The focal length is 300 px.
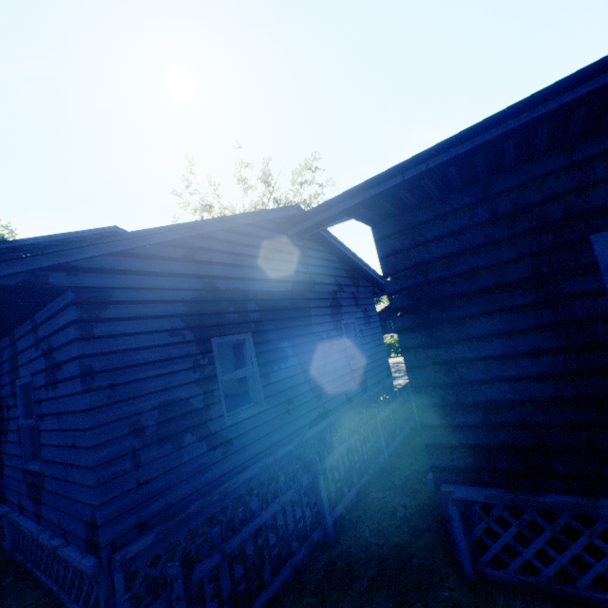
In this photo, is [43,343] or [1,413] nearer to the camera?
[43,343]

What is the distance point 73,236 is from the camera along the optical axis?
1279 cm

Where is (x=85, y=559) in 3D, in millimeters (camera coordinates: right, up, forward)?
(-2729, -3179, 3789)

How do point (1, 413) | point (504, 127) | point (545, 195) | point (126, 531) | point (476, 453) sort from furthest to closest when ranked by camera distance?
point (1, 413) > point (126, 531) > point (476, 453) > point (545, 195) > point (504, 127)

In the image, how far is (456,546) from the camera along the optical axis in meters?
3.78

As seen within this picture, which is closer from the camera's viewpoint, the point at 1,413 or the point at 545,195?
the point at 545,195

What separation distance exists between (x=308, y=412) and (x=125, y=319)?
462 centimetres

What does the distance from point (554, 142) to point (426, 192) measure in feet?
3.88

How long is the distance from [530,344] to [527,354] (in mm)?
116

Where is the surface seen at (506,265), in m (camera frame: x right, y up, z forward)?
(2.22, 0.42, 3.33)

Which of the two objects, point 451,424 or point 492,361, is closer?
point 492,361

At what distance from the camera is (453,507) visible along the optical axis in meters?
3.70

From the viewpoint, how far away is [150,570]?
411 cm

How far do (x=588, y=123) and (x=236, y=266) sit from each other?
5.66m

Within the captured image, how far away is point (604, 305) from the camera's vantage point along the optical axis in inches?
114

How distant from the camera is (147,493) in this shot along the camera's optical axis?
4215 mm

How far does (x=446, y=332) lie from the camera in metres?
3.70

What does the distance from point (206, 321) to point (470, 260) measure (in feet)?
14.4

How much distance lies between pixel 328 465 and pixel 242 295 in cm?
367

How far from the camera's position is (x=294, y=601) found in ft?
12.5

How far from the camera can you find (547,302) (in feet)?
10.3

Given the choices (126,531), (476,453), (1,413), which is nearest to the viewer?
(476,453)

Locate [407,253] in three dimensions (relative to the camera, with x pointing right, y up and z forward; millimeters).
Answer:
(1338, 660, 3947)
